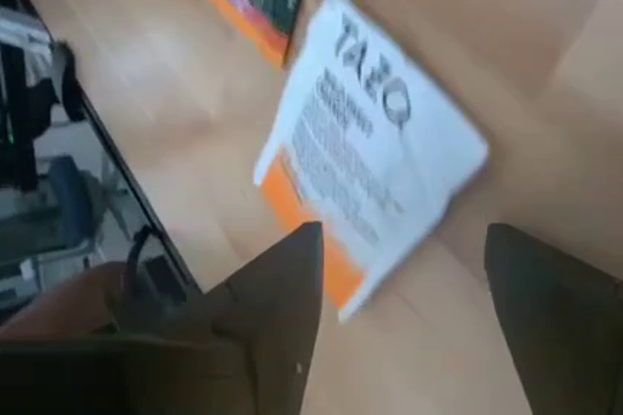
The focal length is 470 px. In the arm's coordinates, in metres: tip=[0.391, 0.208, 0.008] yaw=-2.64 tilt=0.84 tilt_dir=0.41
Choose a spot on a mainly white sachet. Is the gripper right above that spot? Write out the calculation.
Mainly white sachet: pixel (370, 146)
Spot straight below the gripper: (447, 226)
Gap right in the picture ≈ -0.024 m
Gap up in the picture ≈ 0.017 m
Picture right, in the arm's axes = (cos(yaw), sin(yaw)) = (cos(-2.64), sin(-2.64)) = (-0.877, -0.481)
Picture up, in the arm's axes = (-sin(yaw), cos(yaw)) = (0.481, -0.877)
Move = gap right × picture right + gap up × picture up = -0.024 × (-0.877, -0.481) + 0.017 × (0.481, -0.877) = (0.029, -0.003) m
New position = tip + move = (0.391, 0.208) + (0.029, -0.003) = (0.420, 0.205) m
Length of the move = √(0.029² + (-0.003)²) = 0.029 m
Lined up (within 0.02 m)? 0.029 ≥ 0.02, so no
